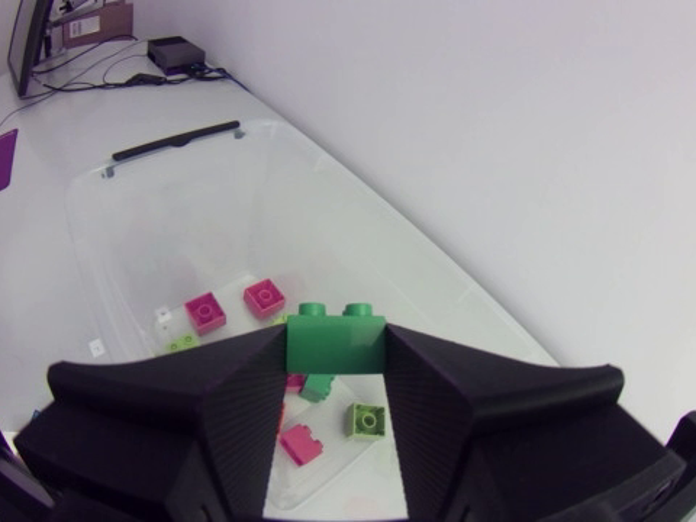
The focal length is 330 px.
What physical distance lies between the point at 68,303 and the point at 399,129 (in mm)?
506

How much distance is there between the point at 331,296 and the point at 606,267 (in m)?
0.348

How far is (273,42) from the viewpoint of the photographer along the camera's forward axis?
1.883ft

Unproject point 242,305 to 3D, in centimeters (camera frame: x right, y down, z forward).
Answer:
(-11.2, 4.8, 34.0)

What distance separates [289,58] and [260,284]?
487mm

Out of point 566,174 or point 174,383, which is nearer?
point 174,383

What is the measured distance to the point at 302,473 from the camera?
0.808 feet

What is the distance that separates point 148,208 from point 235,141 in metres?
0.088

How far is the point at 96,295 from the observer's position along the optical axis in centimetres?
12.3

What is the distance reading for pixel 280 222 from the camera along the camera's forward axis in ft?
0.969

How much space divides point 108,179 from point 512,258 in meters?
0.471

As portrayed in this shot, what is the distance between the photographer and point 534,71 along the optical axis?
0.301 metres

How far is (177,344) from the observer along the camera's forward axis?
0.871ft

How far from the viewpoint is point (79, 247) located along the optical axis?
0.133 m

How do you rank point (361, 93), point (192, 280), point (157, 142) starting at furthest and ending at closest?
point (361, 93)
point (192, 280)
point (157, 142)

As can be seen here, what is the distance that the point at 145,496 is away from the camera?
0.96 inches

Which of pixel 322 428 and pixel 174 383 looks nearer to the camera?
pixel 174 383

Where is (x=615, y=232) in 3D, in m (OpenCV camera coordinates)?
(0.327, -0.029, 0.304)

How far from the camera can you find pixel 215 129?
8.85 inches

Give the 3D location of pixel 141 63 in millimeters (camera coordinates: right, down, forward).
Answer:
(-614, -581, 706)

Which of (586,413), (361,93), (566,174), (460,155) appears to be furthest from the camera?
(361,93)

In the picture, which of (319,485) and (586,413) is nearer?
(586,413)

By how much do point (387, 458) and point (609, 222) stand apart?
14.36 inches
